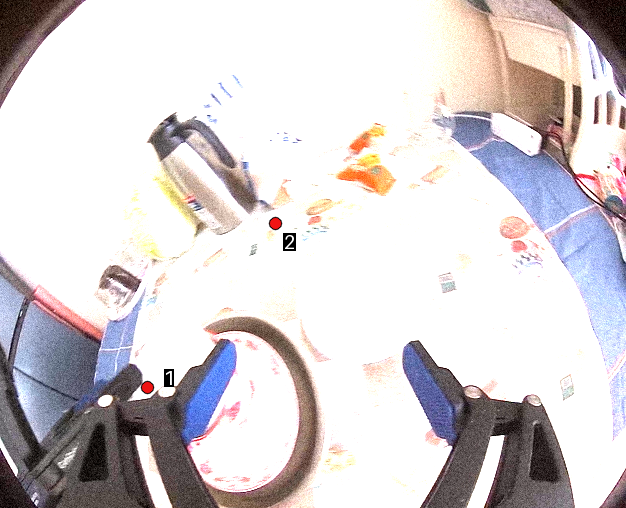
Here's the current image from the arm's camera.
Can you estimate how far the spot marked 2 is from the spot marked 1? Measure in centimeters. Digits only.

33.4

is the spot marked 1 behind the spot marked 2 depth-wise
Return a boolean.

False

